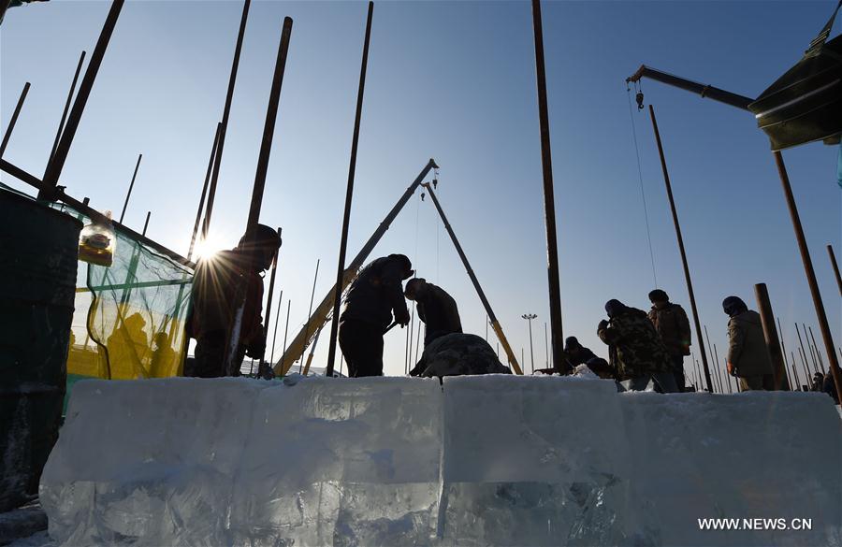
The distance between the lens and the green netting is 4.9 m.
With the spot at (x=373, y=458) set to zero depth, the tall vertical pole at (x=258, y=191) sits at 2.1 m.
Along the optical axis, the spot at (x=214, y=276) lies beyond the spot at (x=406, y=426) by 2.3 m.
